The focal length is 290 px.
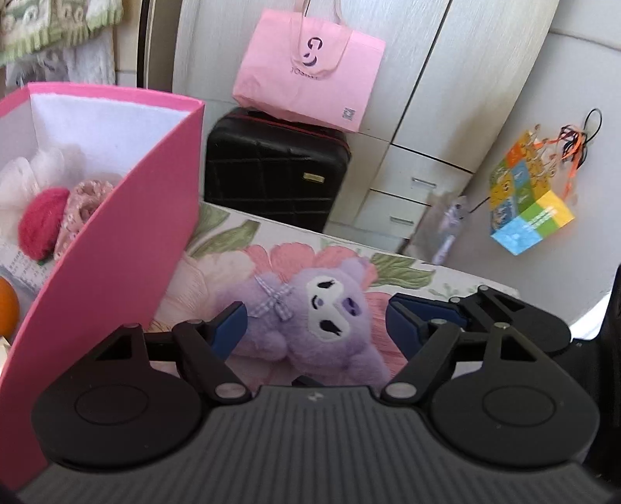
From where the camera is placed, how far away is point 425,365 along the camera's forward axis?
0.07 m

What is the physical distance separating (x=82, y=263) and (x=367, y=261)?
0.738 feet

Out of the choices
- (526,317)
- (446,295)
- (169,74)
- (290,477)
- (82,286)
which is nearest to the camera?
(290,477)

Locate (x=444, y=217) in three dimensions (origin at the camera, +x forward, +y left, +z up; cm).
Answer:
(93.8, -47.1, 11.9)

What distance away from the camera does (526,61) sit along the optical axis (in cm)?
55.5

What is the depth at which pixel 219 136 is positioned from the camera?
620mm

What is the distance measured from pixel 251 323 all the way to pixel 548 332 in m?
0.17

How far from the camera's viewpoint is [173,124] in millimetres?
162

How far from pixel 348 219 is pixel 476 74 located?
0.70 meters

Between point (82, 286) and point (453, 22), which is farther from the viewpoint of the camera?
point (453, 22)

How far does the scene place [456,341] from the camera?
0.09m

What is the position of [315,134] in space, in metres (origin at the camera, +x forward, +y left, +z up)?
(0.672, -0.012, 0.287)

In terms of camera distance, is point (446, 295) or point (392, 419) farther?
point (446, 295)

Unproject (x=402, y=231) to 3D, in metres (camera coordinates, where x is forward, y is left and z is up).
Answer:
(1.128, -0.369, 0.080)

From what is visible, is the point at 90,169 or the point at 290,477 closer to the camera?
the point at 290,477

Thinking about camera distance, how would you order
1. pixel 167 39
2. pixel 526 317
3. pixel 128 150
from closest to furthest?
pixel 526 317, pixel 128 150, pixel 167 39

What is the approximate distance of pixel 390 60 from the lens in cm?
64.1

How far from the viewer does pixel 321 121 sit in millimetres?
634

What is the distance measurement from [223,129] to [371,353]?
624mm

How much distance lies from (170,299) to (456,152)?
952 mm

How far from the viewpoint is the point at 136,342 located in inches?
3.04

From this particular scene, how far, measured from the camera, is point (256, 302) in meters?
0.16

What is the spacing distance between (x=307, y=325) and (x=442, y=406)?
0.12 meters
